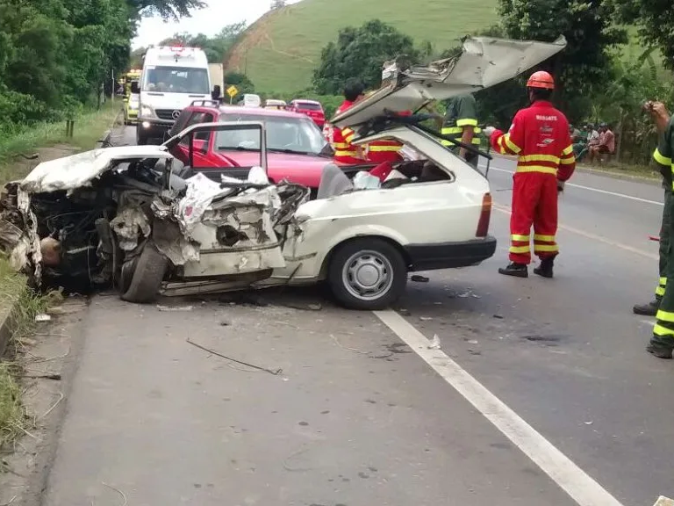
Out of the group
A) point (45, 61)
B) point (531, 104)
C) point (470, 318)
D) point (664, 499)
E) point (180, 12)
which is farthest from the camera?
point (180, 12)

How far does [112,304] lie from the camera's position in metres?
7.29

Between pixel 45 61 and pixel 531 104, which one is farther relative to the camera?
pixel 45 61

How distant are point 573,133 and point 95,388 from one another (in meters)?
29.1

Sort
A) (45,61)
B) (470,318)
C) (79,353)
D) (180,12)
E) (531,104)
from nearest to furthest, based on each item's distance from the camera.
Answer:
(79,353) < (470,318) < (531,104) < (45,61) < (180,12)

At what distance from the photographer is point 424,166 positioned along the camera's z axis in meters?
7.89

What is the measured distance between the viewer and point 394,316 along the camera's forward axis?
720 centimetres

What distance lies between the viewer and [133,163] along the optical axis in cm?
781

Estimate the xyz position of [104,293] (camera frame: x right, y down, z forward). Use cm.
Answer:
(-190, 33, 764)

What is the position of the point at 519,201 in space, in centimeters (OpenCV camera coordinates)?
(168, -47, 865)

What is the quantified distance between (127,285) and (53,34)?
2375cm

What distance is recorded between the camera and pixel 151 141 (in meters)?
24.5

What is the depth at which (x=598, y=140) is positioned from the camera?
1162 inches

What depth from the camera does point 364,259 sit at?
7326mm

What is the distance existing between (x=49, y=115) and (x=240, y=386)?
3119 cm

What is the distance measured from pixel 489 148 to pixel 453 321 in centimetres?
202

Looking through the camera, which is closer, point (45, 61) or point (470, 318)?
point (470, 318)

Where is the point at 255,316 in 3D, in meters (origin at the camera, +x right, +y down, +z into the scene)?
(-0.61, 0.48, 7.05)

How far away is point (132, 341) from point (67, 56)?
103 feet

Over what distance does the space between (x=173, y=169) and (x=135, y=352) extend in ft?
8.77

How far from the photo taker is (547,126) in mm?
8493

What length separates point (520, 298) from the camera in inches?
317

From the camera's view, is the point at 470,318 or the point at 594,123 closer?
the point at 470,318
